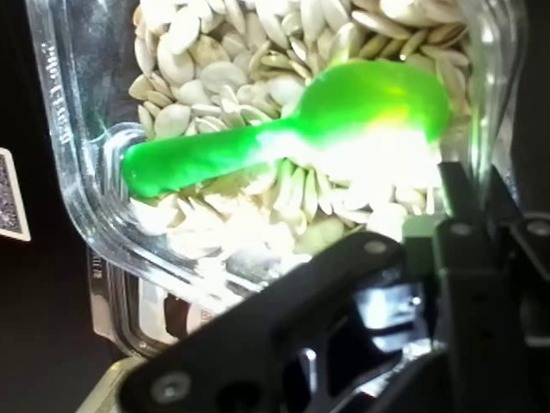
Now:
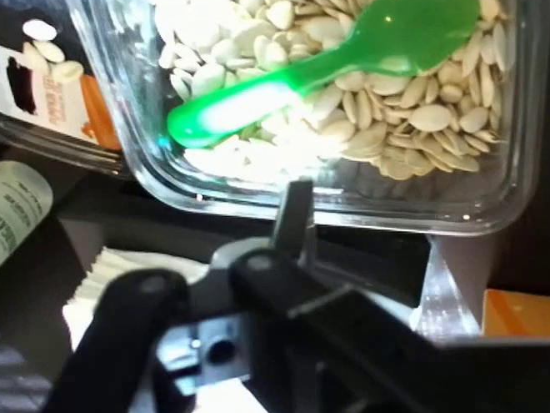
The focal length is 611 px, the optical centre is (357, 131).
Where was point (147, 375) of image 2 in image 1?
on the gripper
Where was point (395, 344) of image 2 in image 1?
on the gripper
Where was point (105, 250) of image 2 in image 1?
out of view
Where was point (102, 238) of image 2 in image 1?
out of view
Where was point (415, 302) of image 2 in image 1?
out of view
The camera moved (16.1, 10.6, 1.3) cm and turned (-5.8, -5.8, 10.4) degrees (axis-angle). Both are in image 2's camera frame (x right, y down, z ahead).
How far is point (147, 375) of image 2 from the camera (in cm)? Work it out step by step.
In image 1: it moves with the camera, so can't triangulate
Estimated depth: about 8.7 cm
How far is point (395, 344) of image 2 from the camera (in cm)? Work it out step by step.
In image 1: it moves with the camera, so can't triangulate
Estimated depth: about 8.7 cm
